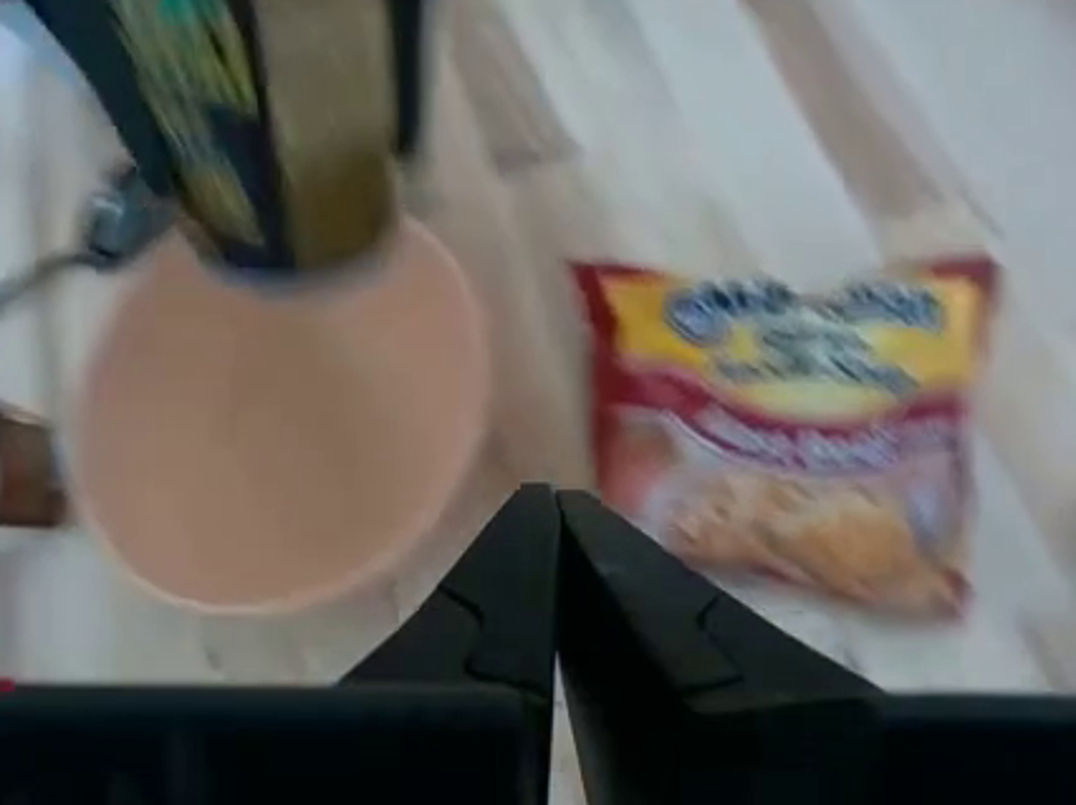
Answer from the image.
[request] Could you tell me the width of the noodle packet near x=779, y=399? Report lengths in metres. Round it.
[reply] about 0.12 metres
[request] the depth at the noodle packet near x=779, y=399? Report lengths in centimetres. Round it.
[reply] about 25 centimetres
